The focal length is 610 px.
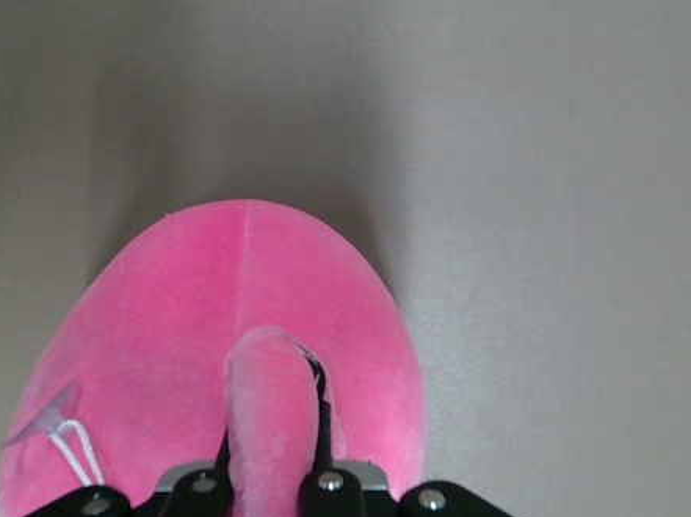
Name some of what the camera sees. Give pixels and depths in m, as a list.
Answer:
- toy (264, 415): 0.126 m

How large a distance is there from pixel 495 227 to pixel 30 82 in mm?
245

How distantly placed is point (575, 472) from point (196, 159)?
0.237 metres

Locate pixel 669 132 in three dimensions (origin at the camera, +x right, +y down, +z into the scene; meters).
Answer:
(0.157, -0.061, 0.294)

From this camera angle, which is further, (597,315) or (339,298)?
(597,315)

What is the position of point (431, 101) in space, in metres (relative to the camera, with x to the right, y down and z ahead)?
(0.042, -0.077, 0.295)

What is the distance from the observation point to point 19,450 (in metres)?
0.176

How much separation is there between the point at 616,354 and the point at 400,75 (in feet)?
0.557

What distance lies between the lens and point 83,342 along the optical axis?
7.38 inches

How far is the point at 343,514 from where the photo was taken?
108 mm

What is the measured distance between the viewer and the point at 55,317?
30.0 centimetres

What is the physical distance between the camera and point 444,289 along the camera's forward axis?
29.7 centimetres

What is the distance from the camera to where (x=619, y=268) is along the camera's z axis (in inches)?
11.66

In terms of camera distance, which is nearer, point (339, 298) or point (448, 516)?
point (448, 516)

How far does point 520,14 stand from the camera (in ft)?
0.960

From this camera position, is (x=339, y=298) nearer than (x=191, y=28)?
Yes

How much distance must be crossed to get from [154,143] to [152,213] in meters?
0.035

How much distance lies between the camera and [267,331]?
15.1cm
